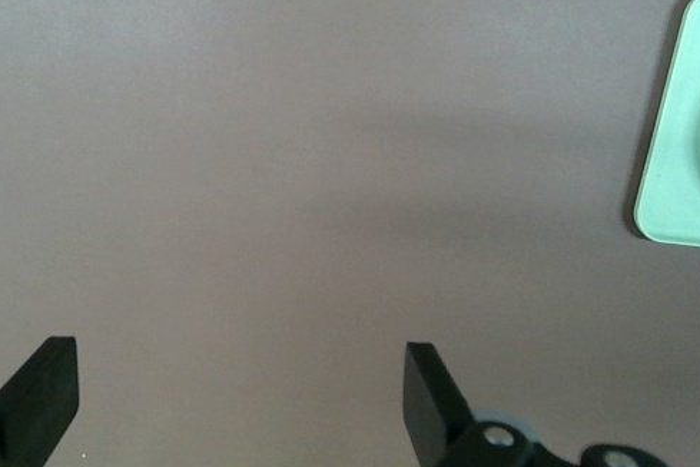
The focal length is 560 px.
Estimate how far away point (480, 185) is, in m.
0.586
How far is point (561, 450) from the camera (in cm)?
64.4
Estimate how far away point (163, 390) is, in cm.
62.7
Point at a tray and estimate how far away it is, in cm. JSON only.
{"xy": [687, 143], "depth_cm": 57.4}
